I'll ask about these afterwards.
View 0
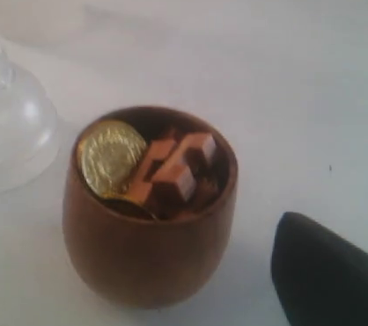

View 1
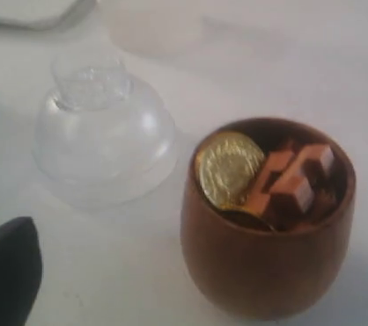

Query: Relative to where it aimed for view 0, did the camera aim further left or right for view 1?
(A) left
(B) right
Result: A
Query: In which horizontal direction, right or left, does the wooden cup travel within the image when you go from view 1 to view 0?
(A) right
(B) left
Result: B
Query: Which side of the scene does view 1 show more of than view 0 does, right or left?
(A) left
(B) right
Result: A
